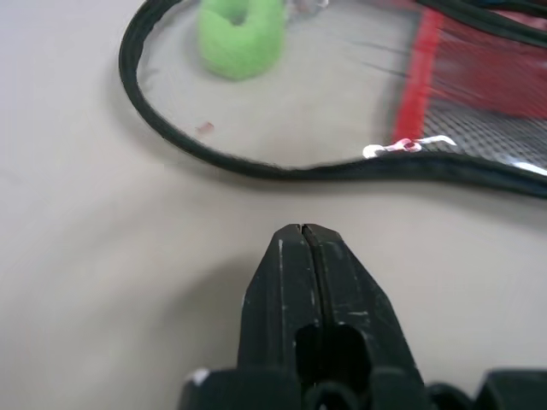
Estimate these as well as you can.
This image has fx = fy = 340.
Next: pixel x=252, y=312 or pixel x=450, y=206, which is closer to the camera?
Answer:
pixel x=252, y=312
Next: pixel x=244, y=77 or pixel x=340, y=293, which is closer to the camera?
Answer:
pixel x=340, y=293
Next: pixel x=313, y=327 or pixel x=195, y=278, which is closer to the camera?
Answer:
pixel x=313, y=327
please estimate depth for pixel x=317, y=130
Answer in m. Roughly is fine. Digits only.
Answer:
0.16
